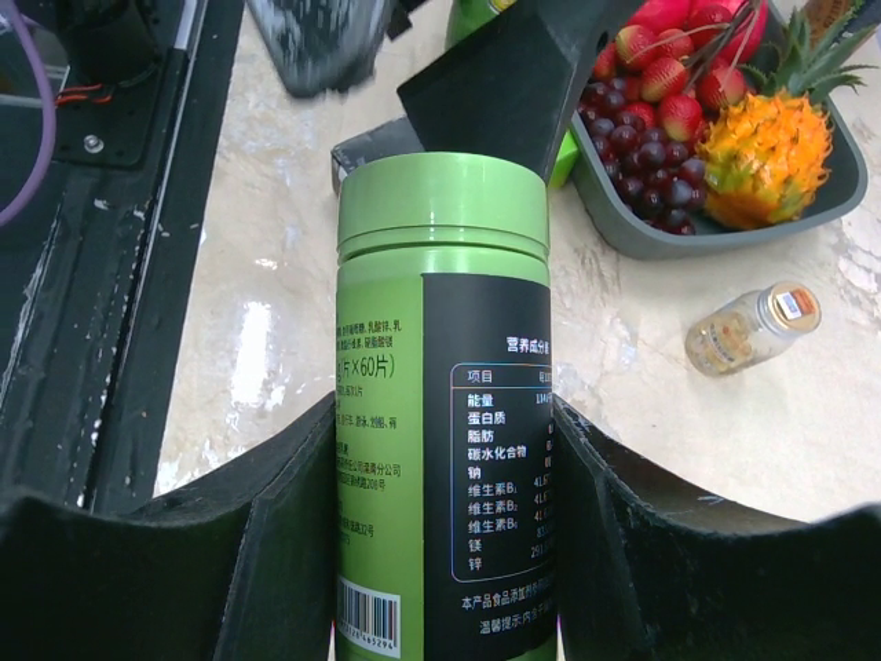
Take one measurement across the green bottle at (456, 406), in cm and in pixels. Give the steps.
Physical span ≈ 4.5 cm
Opposite edges: (336, 406), (551, 406)
Apparent span = 551 − 336 = 215 px
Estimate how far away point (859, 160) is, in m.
0.462
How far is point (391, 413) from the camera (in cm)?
10.1
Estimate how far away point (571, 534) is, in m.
0.106
